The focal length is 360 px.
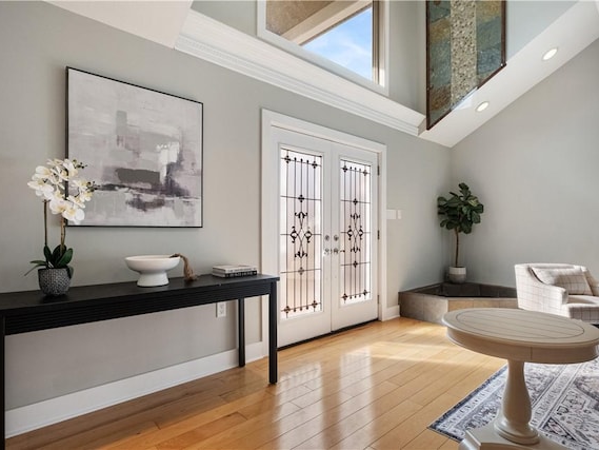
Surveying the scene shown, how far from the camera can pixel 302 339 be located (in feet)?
11.6

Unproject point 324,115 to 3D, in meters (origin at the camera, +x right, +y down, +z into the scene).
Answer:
(0.26, -1.12, 3.65)

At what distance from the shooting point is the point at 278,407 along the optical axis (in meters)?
2.25

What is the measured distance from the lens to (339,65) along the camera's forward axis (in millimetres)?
3798

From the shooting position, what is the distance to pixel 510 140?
4850mm

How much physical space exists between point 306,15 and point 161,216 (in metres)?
2.60

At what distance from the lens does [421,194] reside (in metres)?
4.92

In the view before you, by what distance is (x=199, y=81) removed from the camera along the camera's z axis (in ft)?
9.04

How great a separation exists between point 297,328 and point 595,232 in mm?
3793

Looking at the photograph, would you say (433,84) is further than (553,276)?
Yes

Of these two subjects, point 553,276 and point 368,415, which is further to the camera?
point 553,276

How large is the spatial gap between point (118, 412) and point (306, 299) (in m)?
1.84

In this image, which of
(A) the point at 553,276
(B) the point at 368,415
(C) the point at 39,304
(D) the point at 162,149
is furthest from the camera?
(A) the point at 553,276

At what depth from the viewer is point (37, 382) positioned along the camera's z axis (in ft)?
6.88

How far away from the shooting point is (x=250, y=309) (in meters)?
3.04

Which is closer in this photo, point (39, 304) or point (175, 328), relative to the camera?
point (39, 304)

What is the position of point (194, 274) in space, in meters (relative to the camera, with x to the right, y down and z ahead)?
(-0.74, 0.35, 2.54)

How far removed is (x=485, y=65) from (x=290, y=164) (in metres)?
2.79

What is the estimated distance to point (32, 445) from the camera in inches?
75.8

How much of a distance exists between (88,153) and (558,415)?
3244 millimetres

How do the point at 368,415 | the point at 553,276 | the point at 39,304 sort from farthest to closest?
the point at 553,276
the point at 368,415
the point at 39,304

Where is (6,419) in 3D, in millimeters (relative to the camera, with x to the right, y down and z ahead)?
(-1582, 1055, 2000)

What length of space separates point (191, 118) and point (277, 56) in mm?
998
